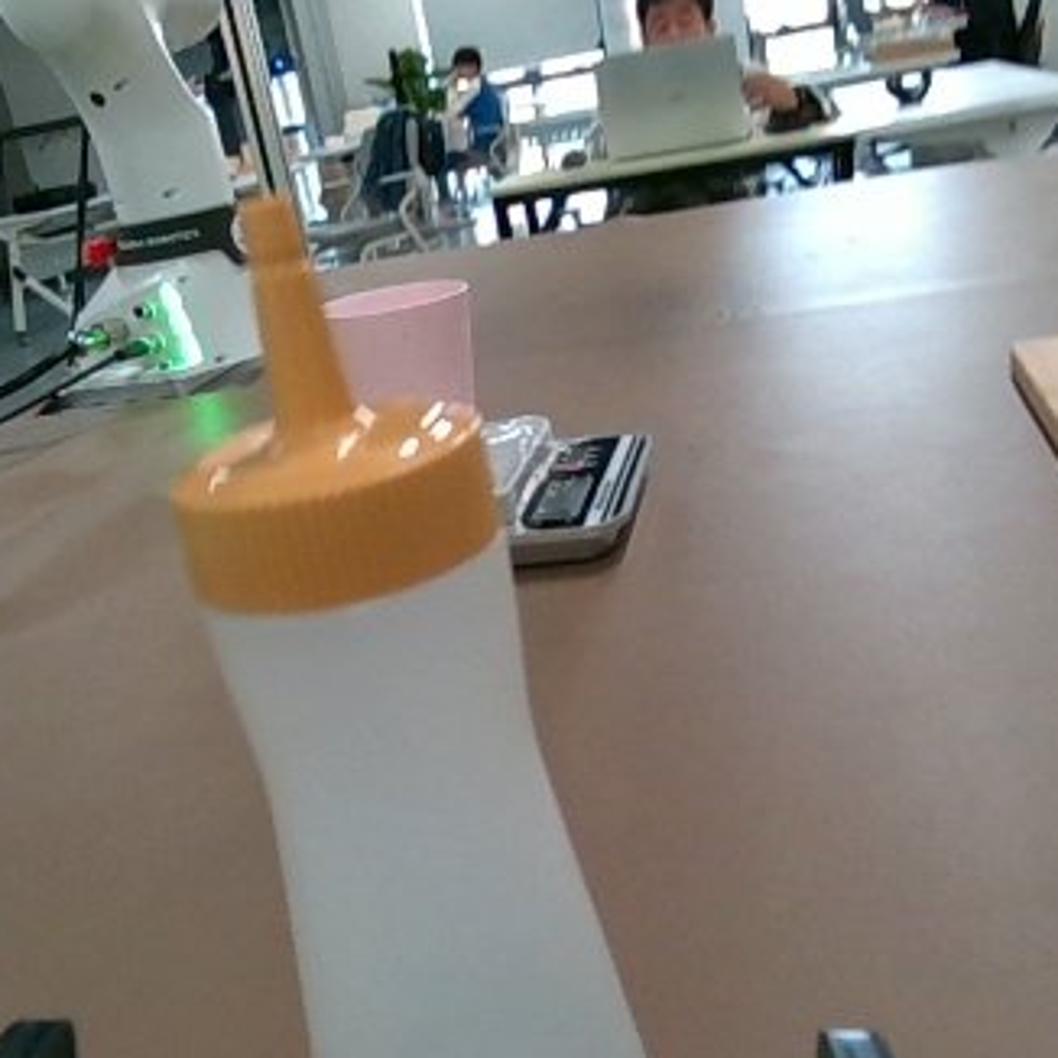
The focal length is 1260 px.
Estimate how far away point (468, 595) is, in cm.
17.7
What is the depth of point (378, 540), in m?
0.163
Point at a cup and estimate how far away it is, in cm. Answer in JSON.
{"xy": [400, 339], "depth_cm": 58.6}
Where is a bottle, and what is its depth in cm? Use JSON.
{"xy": [417, 851], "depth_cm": 18.0}
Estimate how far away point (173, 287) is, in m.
1.142
